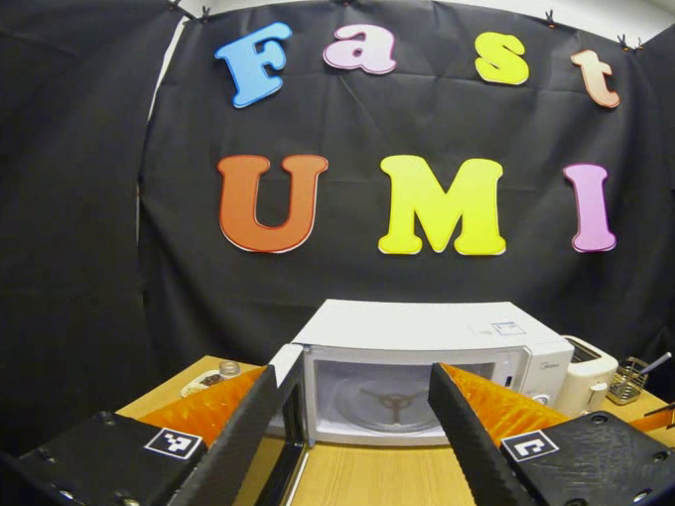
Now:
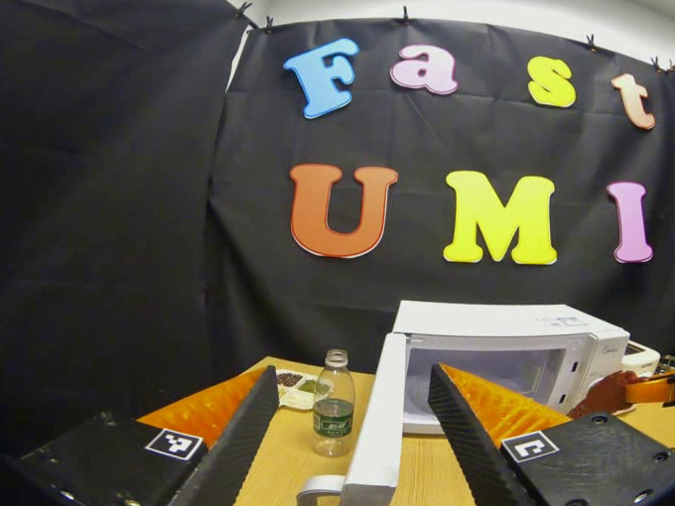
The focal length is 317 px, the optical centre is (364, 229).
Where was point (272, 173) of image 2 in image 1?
[201, 167]
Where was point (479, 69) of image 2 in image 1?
[421, 47]
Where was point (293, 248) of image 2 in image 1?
[223, 244]
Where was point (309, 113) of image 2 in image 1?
[238, 102]
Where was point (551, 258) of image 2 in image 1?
[499, 248]
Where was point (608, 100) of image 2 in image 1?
[567, 77]
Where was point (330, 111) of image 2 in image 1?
[259, 99]
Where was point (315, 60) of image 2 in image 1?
[246, 46]
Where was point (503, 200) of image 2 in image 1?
[445, 186]
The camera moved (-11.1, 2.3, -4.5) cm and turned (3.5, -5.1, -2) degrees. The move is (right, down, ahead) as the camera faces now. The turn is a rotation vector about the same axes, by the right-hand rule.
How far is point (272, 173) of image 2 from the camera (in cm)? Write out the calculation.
Match in image 1: (201, 167)
Lens distortion: too large to triangulate
Estimated depth ≈ 88.4 cm
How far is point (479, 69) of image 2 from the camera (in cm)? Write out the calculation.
Match in image 1: (421, 47)
Lens distortion: too large to triangulate
Estimated depth ≈ 89.3 cm
